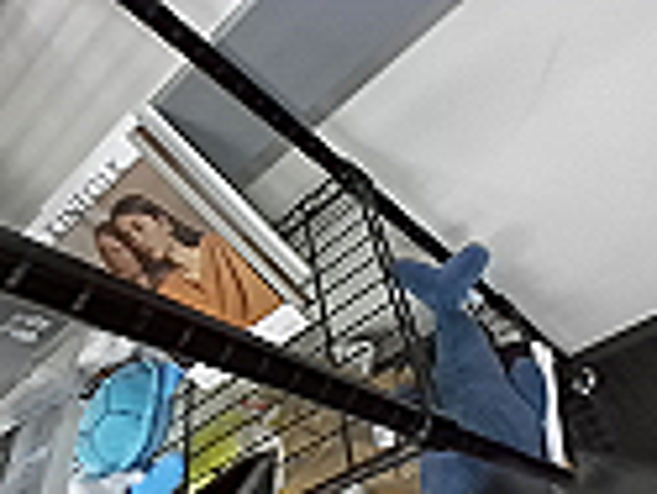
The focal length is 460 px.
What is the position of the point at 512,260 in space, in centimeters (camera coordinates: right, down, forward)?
(31.2, 2.2, 75.9)

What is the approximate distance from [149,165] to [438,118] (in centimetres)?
32.5

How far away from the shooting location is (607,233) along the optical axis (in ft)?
2.472

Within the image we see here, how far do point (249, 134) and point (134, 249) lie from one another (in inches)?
6.69

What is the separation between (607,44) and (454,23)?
19.4 cm

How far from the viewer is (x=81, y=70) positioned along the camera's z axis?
0.478 metres

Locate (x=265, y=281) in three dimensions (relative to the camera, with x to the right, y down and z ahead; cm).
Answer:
(-6.3, 3.5, 47.1)

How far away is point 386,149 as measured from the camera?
1.836ft

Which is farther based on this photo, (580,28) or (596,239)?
(596,239)

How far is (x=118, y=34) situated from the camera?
0.458m

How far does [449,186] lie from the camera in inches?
24.37

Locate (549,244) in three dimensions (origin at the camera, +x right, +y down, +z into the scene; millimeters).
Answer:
(369, -4, 744)

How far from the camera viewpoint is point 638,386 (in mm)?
1099

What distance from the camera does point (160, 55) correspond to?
1.555 feet

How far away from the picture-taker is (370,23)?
1.442 ft

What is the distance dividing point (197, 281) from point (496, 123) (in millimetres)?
400

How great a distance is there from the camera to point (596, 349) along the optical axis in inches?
45.24

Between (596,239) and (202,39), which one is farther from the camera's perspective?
(596,239)

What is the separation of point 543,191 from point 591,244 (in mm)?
191

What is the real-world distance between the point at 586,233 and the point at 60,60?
762 millimetres
